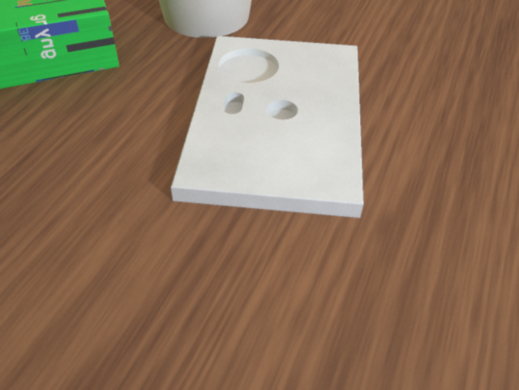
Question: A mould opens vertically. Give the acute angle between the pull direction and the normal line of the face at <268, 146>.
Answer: 0°

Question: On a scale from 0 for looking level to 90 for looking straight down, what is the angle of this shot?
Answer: 47°

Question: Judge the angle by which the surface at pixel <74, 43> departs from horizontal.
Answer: 90°

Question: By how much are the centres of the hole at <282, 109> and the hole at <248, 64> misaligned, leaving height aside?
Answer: 4 cm

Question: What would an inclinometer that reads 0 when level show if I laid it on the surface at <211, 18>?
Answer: 84°

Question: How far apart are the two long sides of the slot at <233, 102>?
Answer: 1 cm

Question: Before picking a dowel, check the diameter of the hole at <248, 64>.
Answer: 3 cm

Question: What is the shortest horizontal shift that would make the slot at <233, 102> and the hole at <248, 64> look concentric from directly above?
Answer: 4 cm

